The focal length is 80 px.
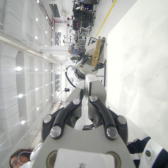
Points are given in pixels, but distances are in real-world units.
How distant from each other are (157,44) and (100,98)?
315mm

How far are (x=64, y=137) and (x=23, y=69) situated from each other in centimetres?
486.6

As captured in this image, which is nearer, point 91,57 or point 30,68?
point 91,57

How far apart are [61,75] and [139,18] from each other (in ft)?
21.70

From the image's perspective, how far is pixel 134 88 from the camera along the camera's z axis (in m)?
0.37

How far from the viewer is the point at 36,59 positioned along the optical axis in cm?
461.5

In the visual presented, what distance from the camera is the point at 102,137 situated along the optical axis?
0.186 ft

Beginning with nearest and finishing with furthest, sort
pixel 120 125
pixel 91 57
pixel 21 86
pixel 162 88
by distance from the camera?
pixel 120 125 → pixel 91 57 → pixel 162 88 → pixel 21 86

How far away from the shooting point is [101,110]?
0.08 meters

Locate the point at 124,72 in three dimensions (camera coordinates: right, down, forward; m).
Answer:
(0.236, -0.064, 0.438)

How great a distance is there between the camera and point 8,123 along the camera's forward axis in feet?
9.73

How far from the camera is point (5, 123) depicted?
283.5 cm

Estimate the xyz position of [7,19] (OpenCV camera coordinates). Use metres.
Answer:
(-2.989, -2.503, 2.384)

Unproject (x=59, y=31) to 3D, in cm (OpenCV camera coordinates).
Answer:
(-201.6, -442.3, 597.5)

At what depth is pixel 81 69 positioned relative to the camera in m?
0.24

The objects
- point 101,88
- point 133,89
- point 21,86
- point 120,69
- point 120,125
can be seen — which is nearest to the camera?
point 120,125

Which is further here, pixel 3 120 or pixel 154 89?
pixel 3 120

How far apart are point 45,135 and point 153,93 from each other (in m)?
0.36

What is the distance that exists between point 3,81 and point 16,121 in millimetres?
2034

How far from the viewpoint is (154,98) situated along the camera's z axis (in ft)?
0.89

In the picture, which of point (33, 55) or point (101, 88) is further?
point (33, 55)

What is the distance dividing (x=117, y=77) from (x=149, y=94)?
0.24 meters

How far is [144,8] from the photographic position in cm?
27.2
